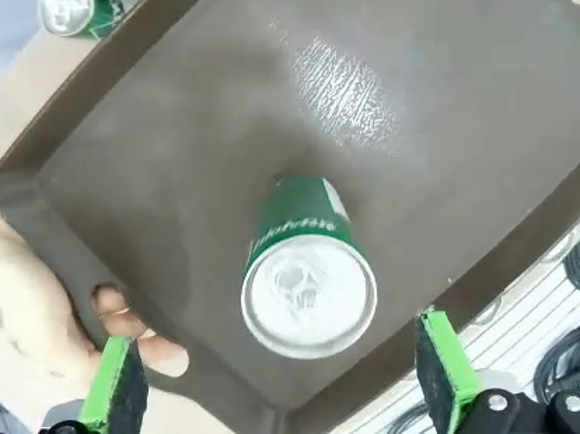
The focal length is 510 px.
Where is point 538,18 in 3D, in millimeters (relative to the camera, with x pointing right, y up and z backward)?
(169, 131, -297)

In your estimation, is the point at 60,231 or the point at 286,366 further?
the point at 286,366

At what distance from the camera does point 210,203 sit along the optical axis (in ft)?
1.095

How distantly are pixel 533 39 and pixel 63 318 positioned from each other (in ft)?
1.136

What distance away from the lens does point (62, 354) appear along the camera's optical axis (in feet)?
0.881

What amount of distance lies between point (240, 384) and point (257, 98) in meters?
0.216

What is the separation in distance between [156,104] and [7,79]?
12.04 inches

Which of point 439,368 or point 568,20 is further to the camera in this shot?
point 568,20

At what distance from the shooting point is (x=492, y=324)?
731mm

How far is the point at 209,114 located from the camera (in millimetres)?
315

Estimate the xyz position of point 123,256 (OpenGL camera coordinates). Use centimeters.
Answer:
(-11.6, -2.9, -34.5)

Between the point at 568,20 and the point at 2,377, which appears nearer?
the point at 568,20

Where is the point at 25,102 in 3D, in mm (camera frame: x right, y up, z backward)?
(-294, 123, -503)

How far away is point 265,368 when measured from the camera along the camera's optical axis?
379mm

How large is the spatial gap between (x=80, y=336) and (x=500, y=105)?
1.009 ft

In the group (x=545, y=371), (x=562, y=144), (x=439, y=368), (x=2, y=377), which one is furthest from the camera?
(x=545, y=371)

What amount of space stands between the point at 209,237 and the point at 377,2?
0.622 ft

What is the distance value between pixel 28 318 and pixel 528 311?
70.6 centimetres

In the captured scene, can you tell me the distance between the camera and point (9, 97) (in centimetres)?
50.1

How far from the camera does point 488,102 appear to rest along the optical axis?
1.039ft

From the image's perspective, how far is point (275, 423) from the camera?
1.267 feet

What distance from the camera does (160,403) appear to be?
608 mm

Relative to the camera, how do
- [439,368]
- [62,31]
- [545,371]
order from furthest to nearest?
[545,371] > [62,31] > [439,368]
